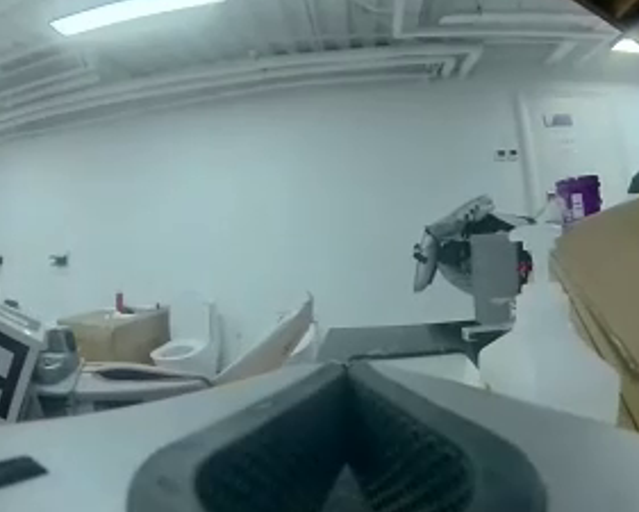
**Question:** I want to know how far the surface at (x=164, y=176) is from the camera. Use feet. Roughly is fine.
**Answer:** 10

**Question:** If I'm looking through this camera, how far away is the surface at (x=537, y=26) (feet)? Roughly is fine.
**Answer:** 6

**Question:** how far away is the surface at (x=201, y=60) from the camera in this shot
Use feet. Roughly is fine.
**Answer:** 9

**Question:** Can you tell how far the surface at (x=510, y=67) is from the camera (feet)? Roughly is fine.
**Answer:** 8

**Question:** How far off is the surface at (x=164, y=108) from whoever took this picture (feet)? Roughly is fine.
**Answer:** 10

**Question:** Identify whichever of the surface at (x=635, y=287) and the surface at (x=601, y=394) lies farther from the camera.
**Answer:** surface at (x=635, y=287)

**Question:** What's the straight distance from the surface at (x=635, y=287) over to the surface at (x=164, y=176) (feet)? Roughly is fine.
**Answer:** 11

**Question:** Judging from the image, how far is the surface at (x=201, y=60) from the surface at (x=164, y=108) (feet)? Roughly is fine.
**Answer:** 2

